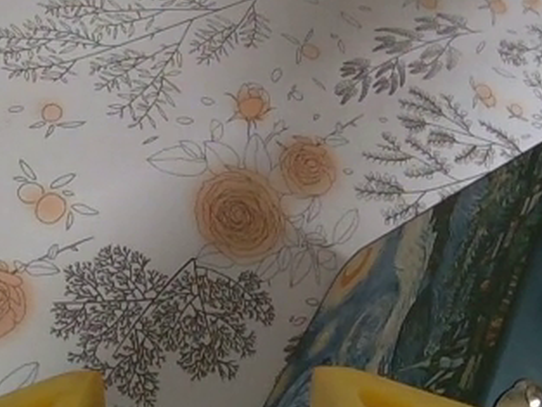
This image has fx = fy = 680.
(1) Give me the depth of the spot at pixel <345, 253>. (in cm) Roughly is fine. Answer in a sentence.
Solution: The camera is separated from the spot at pixel <345, 253> by 30 centimeters.
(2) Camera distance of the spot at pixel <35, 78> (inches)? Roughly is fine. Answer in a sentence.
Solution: In camera coordinates, the spot at pixel <35, 78> has a depth of 11 inches.
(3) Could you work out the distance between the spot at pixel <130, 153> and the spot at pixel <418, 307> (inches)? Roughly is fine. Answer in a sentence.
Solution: The straight-line distance between the spot at pixel <130, 153> and the spot at pixel <418, 307> is 5 inches.
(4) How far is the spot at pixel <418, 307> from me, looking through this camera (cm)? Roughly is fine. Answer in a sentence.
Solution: The spot at pixel <418, 307> is at a depth of 19 centimeters.
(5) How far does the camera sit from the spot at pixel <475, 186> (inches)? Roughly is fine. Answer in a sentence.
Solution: The spot at pixel <475, 186> appears at a camera distance of 8 inches.
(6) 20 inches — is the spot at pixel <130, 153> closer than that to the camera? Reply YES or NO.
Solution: YES.
